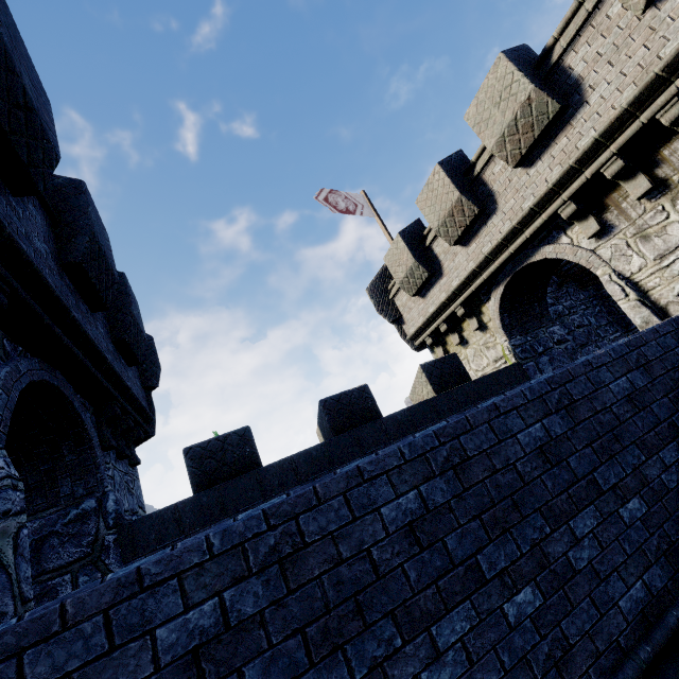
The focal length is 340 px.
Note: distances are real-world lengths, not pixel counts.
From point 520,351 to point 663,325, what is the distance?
3.87 meters

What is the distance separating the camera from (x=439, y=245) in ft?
34.1

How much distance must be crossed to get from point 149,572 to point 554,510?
12.5ft

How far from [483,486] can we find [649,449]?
2.60m

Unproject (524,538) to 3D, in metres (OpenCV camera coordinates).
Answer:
(1.83, 1.97, 3.36)

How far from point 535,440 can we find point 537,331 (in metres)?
7.20

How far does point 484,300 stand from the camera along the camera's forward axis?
10008mm

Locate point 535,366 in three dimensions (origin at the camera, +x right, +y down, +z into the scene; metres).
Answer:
(5.39, 0.74, 9.34)

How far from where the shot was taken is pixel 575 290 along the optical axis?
14125mm

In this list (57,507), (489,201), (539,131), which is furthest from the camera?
(489,201)

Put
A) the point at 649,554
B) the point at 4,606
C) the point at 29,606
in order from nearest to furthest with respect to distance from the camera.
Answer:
1. the point at 4,606
2. the point at 29,606
3. the point at 649,554

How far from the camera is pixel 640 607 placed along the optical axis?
3340mm

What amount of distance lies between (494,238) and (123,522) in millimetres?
9842

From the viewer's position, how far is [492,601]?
3.02 meters

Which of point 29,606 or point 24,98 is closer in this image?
point 29,606

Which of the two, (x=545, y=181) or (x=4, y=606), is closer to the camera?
(x=4, y=606)

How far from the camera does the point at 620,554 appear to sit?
3.54 metres

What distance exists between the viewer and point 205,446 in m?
6.87

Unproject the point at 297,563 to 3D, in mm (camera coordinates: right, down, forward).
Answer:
(-341, 1827, 2764)

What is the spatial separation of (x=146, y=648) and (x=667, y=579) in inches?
194

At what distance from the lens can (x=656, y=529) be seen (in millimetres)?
3793

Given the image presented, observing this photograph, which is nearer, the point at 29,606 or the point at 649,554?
the point at 29,606

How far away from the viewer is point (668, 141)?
18.9 ft
